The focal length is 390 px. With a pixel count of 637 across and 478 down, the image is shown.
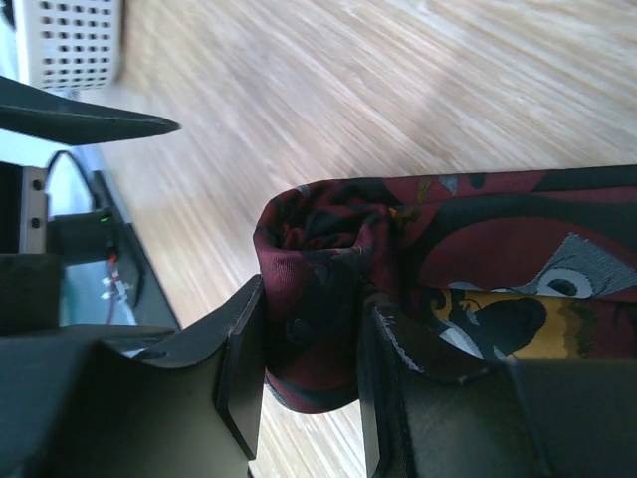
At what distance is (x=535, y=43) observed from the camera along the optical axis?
0.376 ft

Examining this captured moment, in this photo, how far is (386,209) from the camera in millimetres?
141

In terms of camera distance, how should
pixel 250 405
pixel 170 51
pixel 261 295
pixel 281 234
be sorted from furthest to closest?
pixel 170 51
pixel 281 234
pixel 261 295
pixel 250 405

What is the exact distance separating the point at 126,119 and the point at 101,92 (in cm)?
39.3

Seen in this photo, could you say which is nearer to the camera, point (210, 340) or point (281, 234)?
point (210, 340)

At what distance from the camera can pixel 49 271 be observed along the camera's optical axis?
201 millimetres

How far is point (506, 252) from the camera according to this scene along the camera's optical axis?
0.117 metres

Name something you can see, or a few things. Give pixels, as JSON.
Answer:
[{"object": "tie", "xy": [328, 239]}]

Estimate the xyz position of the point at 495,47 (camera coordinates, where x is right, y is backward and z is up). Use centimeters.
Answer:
(5.6, -12.4, 6.1)

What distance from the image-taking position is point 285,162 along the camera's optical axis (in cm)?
21.6

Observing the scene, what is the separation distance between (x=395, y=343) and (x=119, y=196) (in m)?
0.480

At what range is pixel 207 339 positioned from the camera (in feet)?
0.276

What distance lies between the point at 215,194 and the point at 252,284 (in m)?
0.168

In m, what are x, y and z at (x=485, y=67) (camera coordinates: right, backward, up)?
(0.054, -0.127, 0.056)

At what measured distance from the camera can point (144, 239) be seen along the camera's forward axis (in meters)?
0.425

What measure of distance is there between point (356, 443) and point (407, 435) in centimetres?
15.0

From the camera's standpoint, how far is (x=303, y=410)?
0.428ft

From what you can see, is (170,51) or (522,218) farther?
(170,51)
